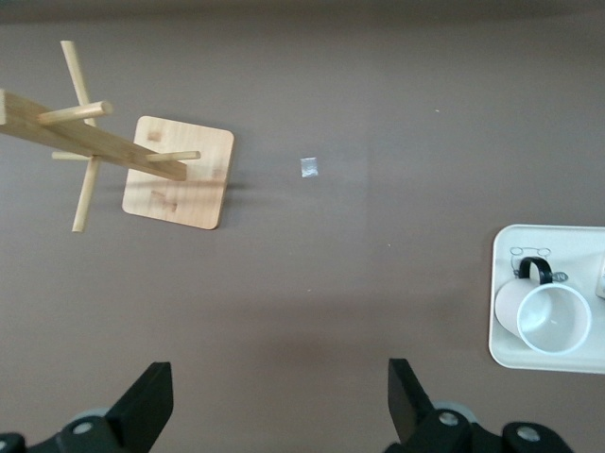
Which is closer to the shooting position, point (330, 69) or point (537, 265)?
point (537, 265)

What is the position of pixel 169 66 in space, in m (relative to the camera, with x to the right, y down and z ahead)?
(-0.221, -0.267, 0.592)

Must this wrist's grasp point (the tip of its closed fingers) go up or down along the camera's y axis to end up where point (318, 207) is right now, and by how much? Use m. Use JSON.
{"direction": "up", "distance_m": 0.099}

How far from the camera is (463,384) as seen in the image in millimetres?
568

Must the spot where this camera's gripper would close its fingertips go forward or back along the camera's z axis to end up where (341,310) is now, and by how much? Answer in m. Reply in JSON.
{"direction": "forward", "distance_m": 0.414}

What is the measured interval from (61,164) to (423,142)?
1.940 ft

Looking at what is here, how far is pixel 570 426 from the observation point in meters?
0.559

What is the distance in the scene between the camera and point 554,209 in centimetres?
55.6

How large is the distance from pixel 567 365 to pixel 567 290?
0.156m

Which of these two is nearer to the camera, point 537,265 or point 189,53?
point 537,265

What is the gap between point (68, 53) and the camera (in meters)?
0.340

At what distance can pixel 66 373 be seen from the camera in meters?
0.611

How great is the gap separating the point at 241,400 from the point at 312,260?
0.839ft

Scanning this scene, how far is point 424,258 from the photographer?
56.9 cm

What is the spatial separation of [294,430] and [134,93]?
0.607m

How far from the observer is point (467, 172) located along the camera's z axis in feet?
1.846

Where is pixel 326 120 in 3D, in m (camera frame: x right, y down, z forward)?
(0.033, -0.174, 0.576)

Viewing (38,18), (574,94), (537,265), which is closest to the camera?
(537,265)

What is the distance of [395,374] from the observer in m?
0.137

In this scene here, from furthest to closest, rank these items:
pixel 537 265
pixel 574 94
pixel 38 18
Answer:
pixel 38 18 → pixel 574 94 → pixel 537 265

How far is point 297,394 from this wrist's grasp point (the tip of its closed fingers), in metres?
0.467

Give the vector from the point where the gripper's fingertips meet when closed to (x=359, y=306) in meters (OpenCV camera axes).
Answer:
(0.095, 0.057, 0.412)

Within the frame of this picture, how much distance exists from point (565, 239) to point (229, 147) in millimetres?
537

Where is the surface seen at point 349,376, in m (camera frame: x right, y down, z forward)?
(0.069, 0.231, 0.579)

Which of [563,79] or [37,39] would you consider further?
[37,39]

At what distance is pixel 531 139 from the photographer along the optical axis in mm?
555

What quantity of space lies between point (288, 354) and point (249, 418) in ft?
0.412
